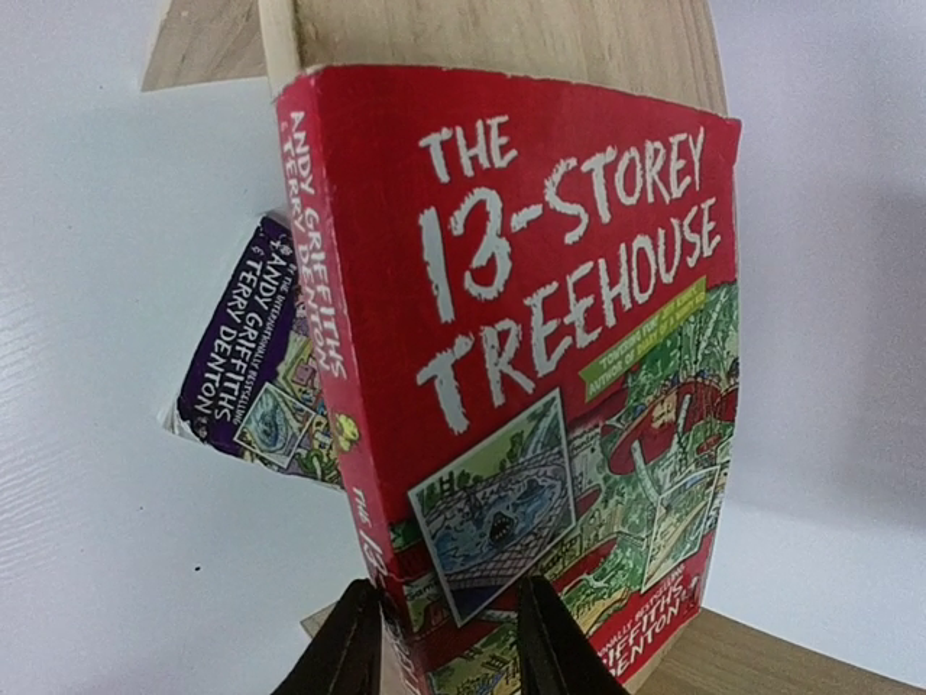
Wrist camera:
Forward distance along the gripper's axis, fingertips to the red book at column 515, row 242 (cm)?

about 2.2 centimeters

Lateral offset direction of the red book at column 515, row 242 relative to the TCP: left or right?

right

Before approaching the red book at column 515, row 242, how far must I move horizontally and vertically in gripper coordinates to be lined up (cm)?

right 1.2 centimeters / up 6.7 centimeters

